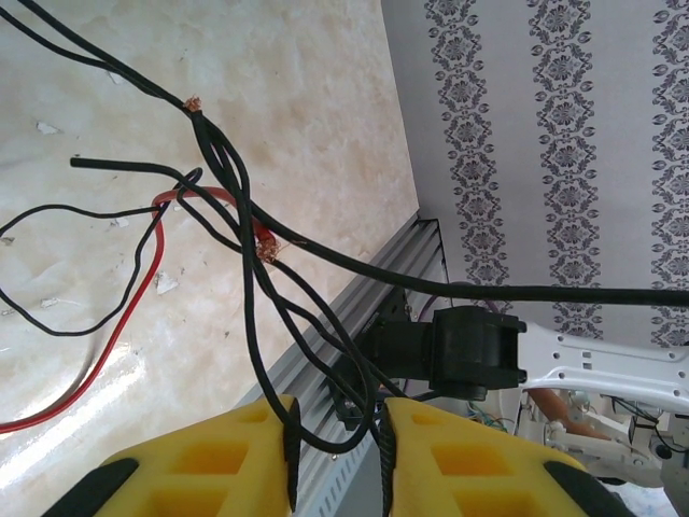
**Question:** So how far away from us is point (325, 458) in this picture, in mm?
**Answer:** 385

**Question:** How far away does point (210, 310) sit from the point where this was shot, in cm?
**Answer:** 27.6

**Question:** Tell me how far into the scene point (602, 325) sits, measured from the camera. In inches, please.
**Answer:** 26.7

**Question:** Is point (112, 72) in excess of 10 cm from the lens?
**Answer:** yes

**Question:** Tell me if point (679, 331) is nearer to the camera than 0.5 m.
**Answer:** no

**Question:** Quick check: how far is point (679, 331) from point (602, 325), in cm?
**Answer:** 10.0

